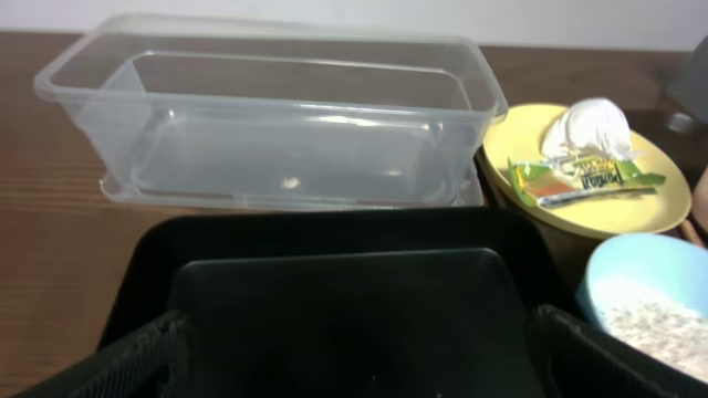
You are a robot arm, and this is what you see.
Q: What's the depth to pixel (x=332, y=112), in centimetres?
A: 23.5
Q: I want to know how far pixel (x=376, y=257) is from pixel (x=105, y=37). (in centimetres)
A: 28.5
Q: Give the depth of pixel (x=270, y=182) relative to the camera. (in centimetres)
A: 29.9
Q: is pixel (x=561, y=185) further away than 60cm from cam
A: nope
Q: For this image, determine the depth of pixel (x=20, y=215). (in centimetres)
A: 28.6
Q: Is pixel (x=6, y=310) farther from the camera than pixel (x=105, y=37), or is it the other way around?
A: pixel (x=105, y=37)
